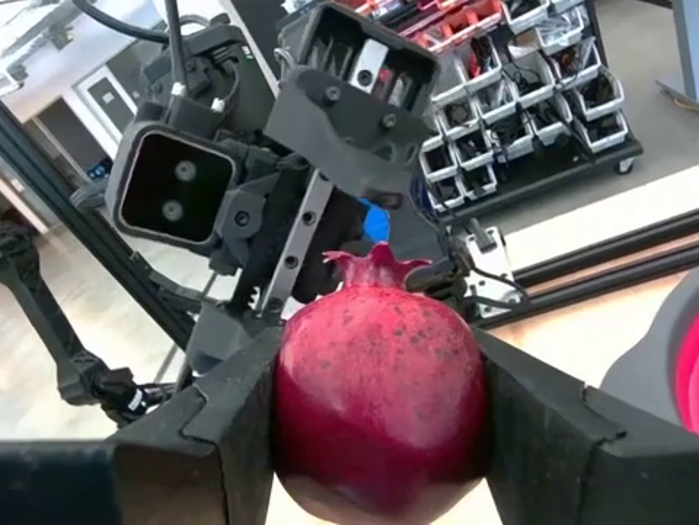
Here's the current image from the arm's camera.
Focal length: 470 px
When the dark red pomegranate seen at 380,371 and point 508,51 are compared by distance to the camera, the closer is the dark red pomegranate seen at 380,371.
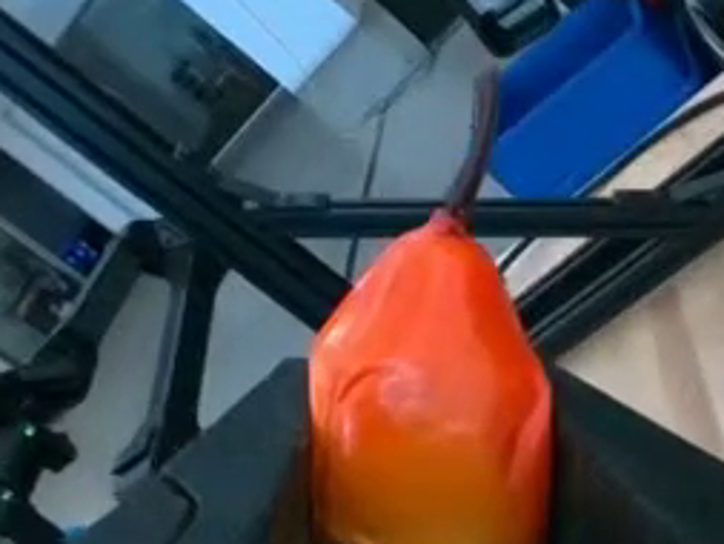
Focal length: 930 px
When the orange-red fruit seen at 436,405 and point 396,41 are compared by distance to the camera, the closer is the orange-red fruit seen at 436,405.
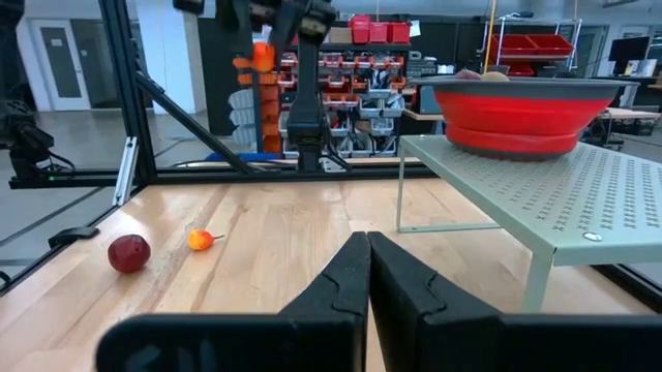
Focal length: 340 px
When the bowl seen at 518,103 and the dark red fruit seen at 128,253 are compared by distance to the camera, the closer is the bowl.
